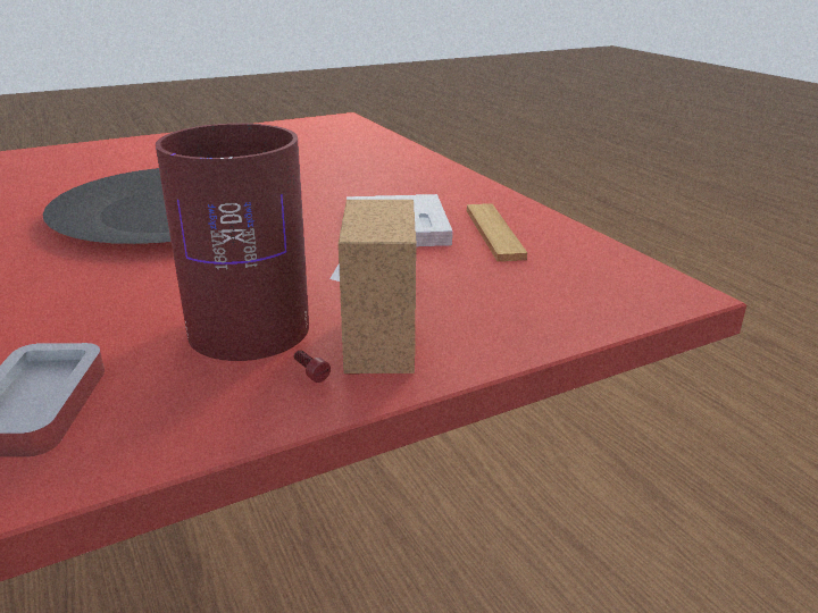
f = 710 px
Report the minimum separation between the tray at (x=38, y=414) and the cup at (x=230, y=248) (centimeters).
5.9cm.
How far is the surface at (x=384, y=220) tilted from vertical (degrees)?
90°.
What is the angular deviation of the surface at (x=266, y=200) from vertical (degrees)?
0°.
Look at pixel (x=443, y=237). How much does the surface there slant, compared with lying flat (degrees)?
90°.
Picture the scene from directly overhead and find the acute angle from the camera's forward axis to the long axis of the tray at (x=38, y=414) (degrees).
2°.
